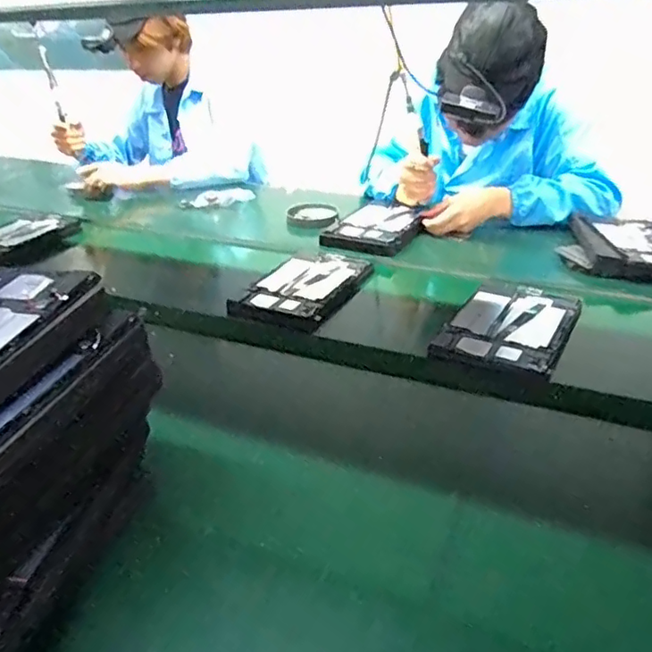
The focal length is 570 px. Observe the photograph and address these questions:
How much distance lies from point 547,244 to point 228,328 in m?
0.71

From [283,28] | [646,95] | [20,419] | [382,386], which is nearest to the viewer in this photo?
[20,419]

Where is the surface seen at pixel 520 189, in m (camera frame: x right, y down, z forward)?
(0.406, -0.284, 1.199)

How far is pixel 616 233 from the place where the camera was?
1.10m

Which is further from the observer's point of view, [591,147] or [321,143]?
[321,143]

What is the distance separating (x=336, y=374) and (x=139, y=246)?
3.138 feet

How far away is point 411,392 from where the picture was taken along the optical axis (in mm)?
725

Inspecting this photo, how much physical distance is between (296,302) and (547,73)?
0.86 metres

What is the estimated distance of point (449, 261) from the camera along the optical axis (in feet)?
3.71

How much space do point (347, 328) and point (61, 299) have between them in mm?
876

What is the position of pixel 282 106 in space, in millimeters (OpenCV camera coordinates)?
(-131, -661, 1721)

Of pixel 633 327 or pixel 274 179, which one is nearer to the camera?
pixel 633 327

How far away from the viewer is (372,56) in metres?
1.64

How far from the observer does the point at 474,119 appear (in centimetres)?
109.7

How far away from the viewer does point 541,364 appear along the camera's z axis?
0.72m

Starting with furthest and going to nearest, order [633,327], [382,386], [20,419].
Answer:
[633,327], [382,386], [20,419]

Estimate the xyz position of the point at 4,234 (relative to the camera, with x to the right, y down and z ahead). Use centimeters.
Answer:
(-72.5, -20.6, 127.2)

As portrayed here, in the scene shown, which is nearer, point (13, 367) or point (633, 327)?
point (13, 367)

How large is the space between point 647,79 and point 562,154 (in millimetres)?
220

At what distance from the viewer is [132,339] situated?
1.561ft

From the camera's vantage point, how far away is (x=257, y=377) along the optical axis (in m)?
0.79

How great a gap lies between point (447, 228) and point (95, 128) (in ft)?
3.94

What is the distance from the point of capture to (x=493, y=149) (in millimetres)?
1357
